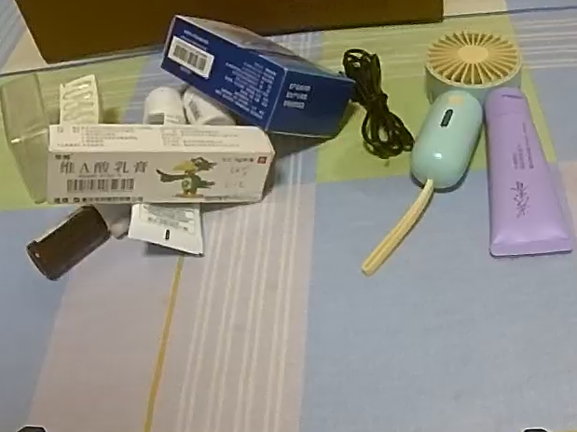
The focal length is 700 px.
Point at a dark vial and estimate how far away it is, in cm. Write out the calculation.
Position in the image: (70, 242)
Opposite edges: (36, 266), (104, 218)
Span in pixels = sqrt((104 - 36)^2 + (266 - 218)^2) = 83 px
Physical span: about 5.1 cm
Depth = focal length * physical span / span in pixels = 700 * 5.1 / 83 = 43.0 cm
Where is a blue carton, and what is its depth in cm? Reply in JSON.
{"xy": [256, 76], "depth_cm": 40.7}
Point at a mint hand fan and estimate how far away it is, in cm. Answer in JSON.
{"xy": [458, 99], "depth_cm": 40.4}
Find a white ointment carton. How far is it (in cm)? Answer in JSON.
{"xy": [159, 168], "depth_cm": 38.4}
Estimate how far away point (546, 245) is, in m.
0.359
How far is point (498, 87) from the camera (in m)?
0.410
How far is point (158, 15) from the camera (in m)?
0.529
